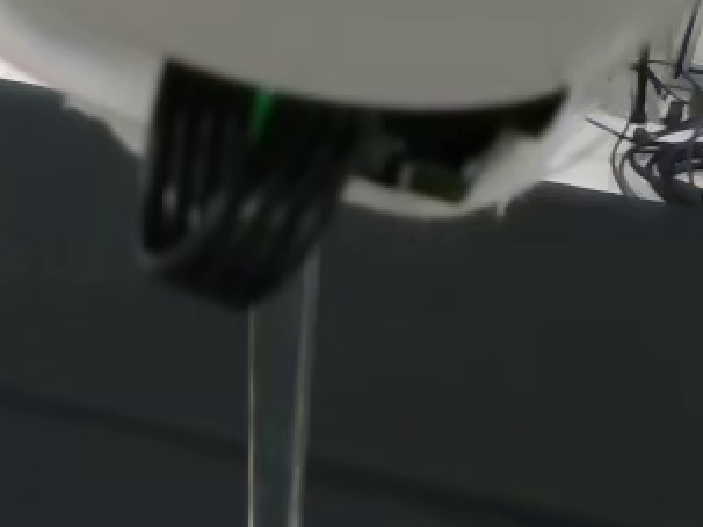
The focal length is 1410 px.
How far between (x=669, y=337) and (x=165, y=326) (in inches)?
10.37

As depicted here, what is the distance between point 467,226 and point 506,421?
188mm

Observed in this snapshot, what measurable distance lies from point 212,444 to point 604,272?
0.909ft

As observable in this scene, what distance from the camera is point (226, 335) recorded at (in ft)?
2.344

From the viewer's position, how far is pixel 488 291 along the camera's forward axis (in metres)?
0.777

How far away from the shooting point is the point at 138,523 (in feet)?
1.920

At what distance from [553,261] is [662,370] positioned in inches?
4.36

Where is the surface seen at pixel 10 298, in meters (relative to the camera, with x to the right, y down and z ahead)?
(-0.176, 0.018, 0.722)

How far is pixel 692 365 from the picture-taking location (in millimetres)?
736

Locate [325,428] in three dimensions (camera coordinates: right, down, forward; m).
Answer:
(-0.012, 0.077, 0.656)

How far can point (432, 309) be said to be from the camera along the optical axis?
755 mm

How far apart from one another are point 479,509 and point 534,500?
0.027 m

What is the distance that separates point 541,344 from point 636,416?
0.068m

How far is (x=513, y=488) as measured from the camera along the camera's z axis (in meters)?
0.635

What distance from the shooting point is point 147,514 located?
0.591 m

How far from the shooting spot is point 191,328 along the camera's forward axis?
0.715 metres

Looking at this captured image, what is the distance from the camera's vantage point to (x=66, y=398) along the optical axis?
2.147ft

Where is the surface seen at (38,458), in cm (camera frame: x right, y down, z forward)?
(-13.8, 8.6, 61.4)
